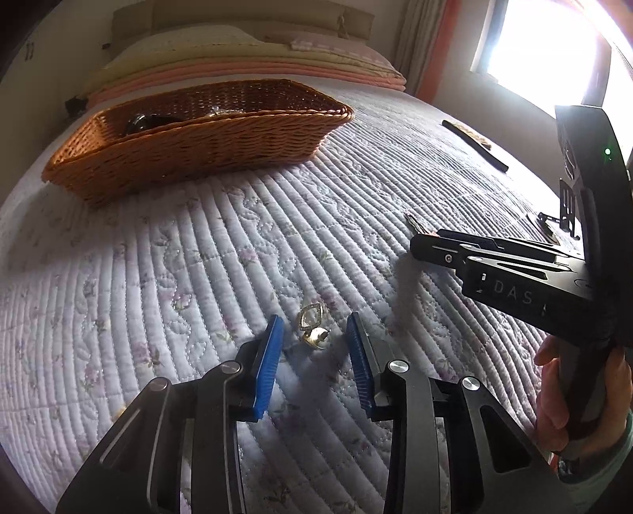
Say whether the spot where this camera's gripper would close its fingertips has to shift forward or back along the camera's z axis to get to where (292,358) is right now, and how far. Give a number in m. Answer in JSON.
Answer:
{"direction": "back", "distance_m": 0.020}

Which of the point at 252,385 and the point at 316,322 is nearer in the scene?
the point at 252,385

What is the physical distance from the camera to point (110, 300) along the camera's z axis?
0.104 metres

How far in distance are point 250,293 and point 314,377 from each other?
0.056 m

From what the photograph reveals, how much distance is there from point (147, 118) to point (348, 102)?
1.680ft

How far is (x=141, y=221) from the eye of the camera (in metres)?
0.148

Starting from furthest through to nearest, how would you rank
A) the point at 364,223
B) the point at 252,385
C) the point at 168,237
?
the point at 364,223
the point at 168,237
the point at 252,385

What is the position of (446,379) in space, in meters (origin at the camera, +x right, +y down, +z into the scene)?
(0.073, 0.066, 0.111)

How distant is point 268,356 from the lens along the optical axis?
87mm

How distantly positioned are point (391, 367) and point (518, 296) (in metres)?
0.059

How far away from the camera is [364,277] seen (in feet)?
0.487

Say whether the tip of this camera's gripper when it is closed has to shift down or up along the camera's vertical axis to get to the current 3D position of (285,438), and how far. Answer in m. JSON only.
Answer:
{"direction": "down", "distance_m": 0.040}

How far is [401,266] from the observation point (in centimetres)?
15.9

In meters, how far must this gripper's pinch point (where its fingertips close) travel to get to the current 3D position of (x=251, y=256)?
0.057

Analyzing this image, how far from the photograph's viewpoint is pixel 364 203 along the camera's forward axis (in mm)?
202

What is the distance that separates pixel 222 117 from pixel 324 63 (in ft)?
3.888

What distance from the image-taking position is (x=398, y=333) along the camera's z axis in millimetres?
126

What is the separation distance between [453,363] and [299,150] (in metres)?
0.210

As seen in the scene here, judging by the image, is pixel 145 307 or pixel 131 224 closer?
pixel 145 307

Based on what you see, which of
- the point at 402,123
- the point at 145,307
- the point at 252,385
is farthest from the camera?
the point at 402,123

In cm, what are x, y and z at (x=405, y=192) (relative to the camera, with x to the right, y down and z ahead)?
(9.1, -7.1, 23.2)

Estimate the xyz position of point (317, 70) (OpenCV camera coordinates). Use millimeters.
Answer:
(6, -942, 928)

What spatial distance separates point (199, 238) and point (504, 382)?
225mm

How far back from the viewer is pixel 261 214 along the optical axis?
170mm

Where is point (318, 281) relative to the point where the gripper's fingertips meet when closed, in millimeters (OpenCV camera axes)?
(1, -23, 11)

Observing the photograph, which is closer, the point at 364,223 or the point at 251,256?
the point at 251,256

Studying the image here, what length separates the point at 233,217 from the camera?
163mm
